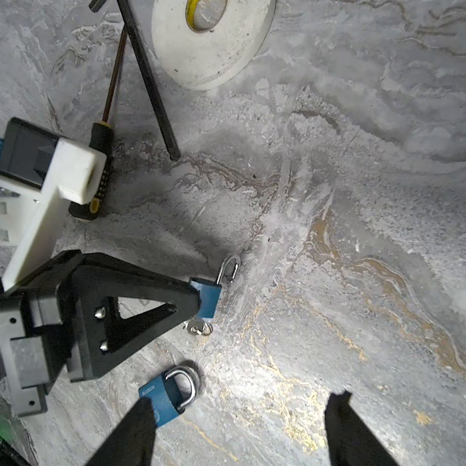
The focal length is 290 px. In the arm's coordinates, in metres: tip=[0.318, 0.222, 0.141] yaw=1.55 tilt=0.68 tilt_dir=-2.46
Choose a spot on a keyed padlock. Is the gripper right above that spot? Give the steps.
Keyed padlock: at (209, 287)
Where the gripper would land: (320, 327)
Gap right in the image ≈ -0.072 m
Gap up in the image ≈ 0.027 m
Image right, in the arm's axes = (cos(yaw), sin(yaw)) = (cos(1.55), sin(1.55)) = (0.021, 1.000)
Image up, in the arm's axes = (-sin(yaw), cos(yaw)) = (-1.000, 0.021)
Move = gap right * image right + gap up * image up = -0.072 * (0.021, 1.000) + 0.027 * (-1.000, 0.021) = (-0.029, -0.071) m
New position = tip + move = (0.318, 0.222) + (-0.029, -0.071) = (0.289, 0.151) m
Distance to move = sqrt((-0.029)^2 + (-0.071)^2) = 0.077 m
Lined up (within 0.02 m)? 0.077 >= 0.02, so no
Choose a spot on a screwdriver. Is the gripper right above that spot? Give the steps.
Screwdriver: at (102, 139)
Where the gripper would land: (320, 327)
Gap right in the image ≈ -0.209 m
Gap up in the image ≈ 0.158 m
Image right, in the arm's axes = (cos(yaw), sin(yaw)) = (cos(1.55), sin(1.55)) = (0.021, 1.000)
Image up, in the arm's axes = (-sin(yaw), cos(yaw)) = (-1.000, 0.021)
Move = gap right * image right + gap up * image up = -0.209 * (0.021, 1.000) + 0.158 * (-1.000, 0.021) = (-0.162, -0.206) m
New position = tip + move = (0.318, 0.222) + (-0.162, -0.206) = (0.156, 0.016) m
Distance to move = sqrt((-0.162)^2 + (-0.206)^2) = 0.262 m
Lined up (within 0.02 m)? 0.262 >= 0.02, so no
